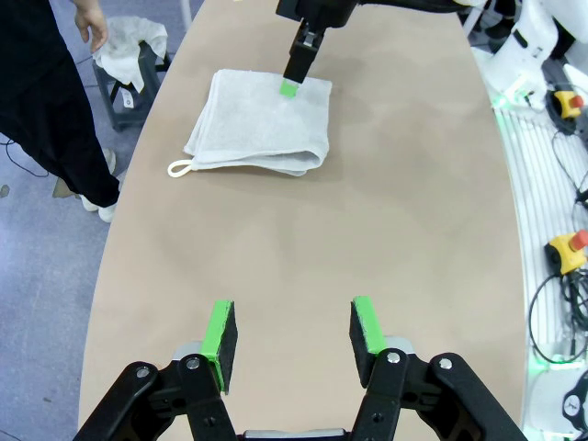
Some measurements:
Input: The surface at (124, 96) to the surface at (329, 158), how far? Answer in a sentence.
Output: Between the surface at (124, 96) and the surface at (329, 158), the distance is 124.6 cm.
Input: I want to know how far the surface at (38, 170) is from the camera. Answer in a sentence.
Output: Seen from the camera, the surface at (38, 170) lies at a depth of 138.0 cm.
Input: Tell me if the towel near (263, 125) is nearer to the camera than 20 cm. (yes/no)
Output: No.
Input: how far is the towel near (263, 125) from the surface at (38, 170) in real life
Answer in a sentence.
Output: The distance from the surface at (38, 170) to the towel near (263, 125) is 159.7 cm.
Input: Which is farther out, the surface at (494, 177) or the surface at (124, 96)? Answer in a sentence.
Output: Between the surface at (494, 177) and the surface at (124, 96), the greater distance from the camera belongs to the surface at (124, 96).
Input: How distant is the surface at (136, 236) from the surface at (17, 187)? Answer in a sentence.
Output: The segment joining the surface at (17, 187) and the surface at (136, 236) has a length of 159.2 cm.
